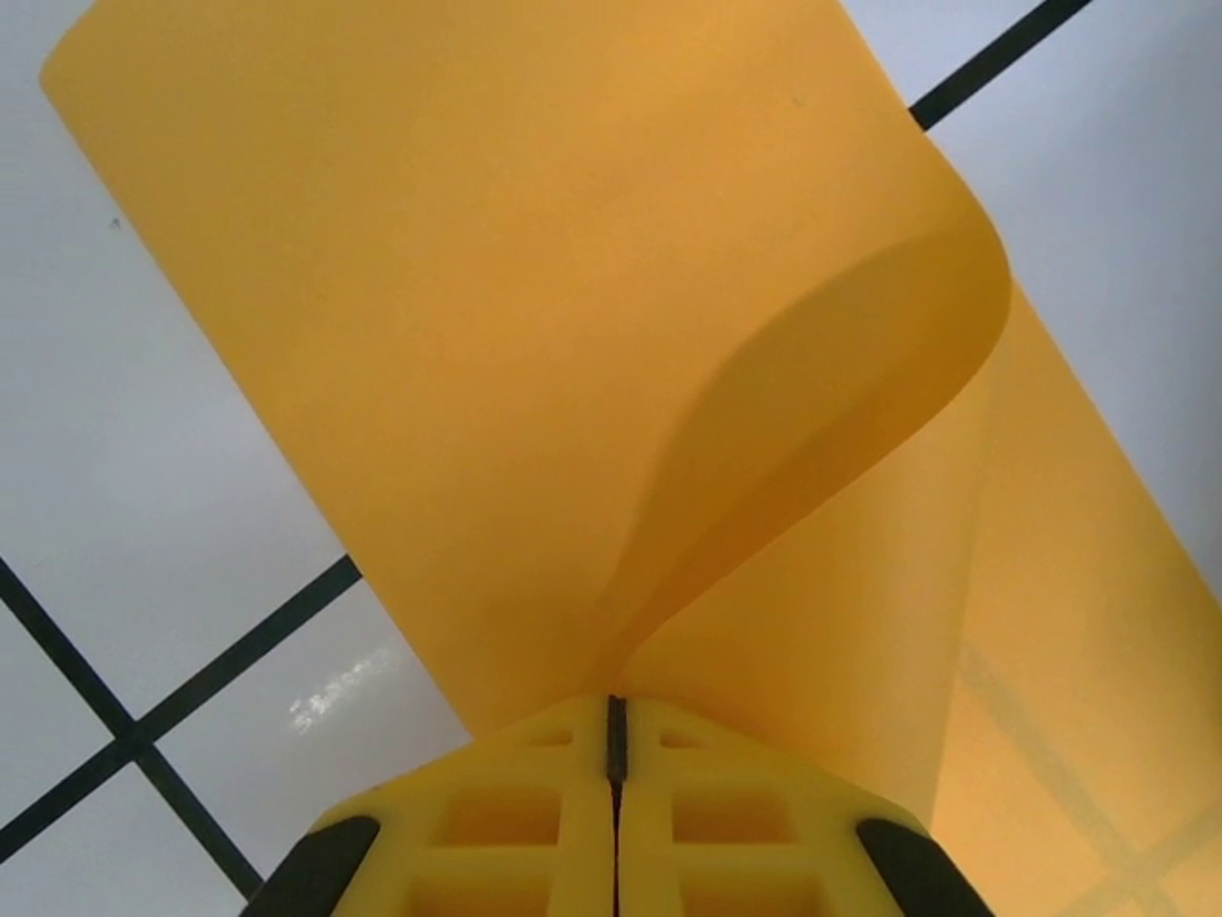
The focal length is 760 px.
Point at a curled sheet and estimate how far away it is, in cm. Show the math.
Position in the image: (608, 306)
Edges: (335, 526), (923, 135)
Size in pixels = sqrt((923 - 335)^2 + (526 - 135)^2) = 706 px
Physical size ≈ 9.5 cm
Distance from the camera = focal length * physical size / size in pixels = 760 * 9.5 / 706 = 10.2 cm
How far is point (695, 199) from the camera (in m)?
0.101
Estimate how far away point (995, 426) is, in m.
0.101
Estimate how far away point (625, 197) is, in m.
0.101
